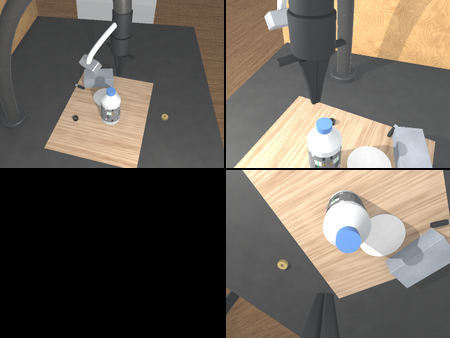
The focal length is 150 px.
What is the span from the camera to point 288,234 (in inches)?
13.02

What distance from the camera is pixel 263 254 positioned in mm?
358

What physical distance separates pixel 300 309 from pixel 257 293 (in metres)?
0.131

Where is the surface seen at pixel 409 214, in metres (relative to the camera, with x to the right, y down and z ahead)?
(0.141, -0.079, 0.303)

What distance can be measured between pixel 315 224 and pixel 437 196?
24.0cm

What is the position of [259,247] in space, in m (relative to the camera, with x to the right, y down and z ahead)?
(-0.179, -0.015, 0.348)

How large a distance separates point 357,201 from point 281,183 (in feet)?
0.498

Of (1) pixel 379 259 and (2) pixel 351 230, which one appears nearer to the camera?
(2) pixel 351 230

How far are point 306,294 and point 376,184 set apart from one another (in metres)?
0.325

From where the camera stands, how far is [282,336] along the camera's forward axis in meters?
1.968

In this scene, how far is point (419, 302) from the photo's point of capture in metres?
0.440

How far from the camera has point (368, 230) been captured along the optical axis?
21.0 centimetres

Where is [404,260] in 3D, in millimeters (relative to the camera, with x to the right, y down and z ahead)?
(139, 13, 317)

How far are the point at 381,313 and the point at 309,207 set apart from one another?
37.3 centimetres

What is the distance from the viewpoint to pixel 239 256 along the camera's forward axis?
1.188 ft

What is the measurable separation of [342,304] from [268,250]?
0.829 feet

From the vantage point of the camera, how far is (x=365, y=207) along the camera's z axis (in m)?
0.297

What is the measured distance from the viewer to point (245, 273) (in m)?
0.389

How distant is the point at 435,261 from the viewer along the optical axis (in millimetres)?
308
